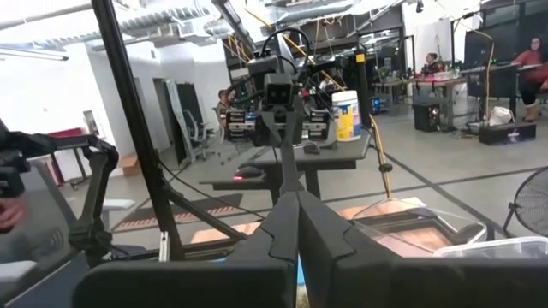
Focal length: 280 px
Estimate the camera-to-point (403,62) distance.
545 centimetres.
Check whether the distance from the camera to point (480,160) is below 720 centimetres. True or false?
True.
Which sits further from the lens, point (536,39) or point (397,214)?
Point (536,39).
